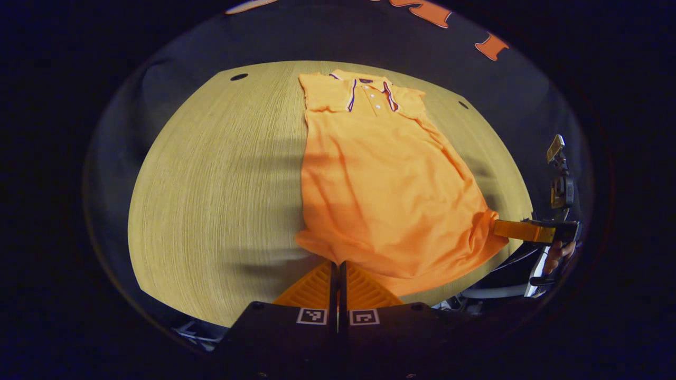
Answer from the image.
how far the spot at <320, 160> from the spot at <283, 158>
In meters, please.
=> 0.05 meters
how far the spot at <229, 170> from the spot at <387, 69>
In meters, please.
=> 0.68 meters
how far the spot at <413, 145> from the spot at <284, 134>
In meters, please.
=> 0.22 meters
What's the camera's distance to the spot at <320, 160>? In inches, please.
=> 9 inches
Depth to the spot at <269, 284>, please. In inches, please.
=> 6 inches
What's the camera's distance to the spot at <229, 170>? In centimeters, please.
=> 20 centimeters
